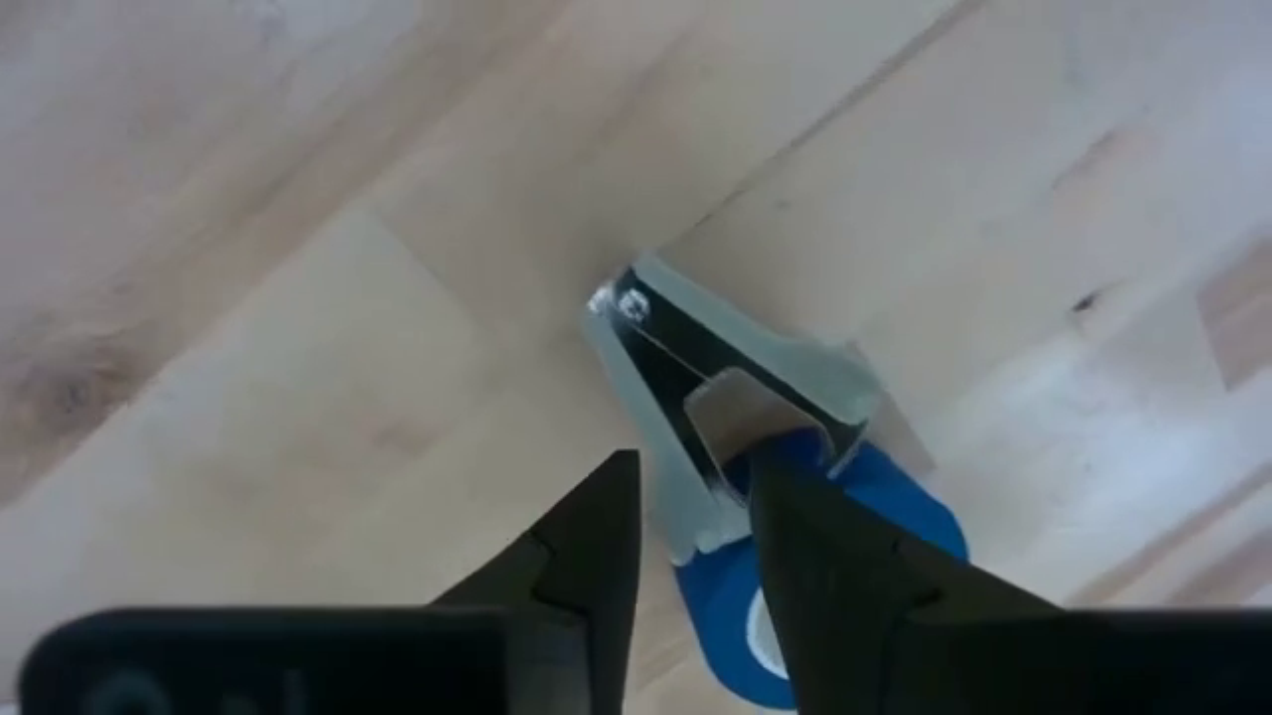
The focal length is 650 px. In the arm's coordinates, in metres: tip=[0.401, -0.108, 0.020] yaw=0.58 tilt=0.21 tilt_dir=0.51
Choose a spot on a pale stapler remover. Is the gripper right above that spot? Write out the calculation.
Pale stapler remover: at (718, 410)
Where the gripper would land: (680, 441)
Error right in the image ≈ 0.012 m
Error up in the image ≈ -0.002 m
Image right, in the arm's axes = (cos(yaw), sin(yaw)) = (cos(0.58), sin(0.58)) = (0.836, 0.548)
Image up, in the arm's axes = (-sin(yaw), cos(yaw)) = (-0.548, 0.836)
Move = error right × image right + error up × image up = 0.012 × (0.836, 0.548) + (-0.002) × (-0.548, 0.836) = (0.011, 0.005) m
Goal = tip + move = (0.401, -0.108) + (0.011, 0.005) = (0.412, -0.103) m
Length of the move = √(0.011² + 0.005²) = 0.012 m
Lined up (within 0.02 m)? 0.012 < 0.02, so yes
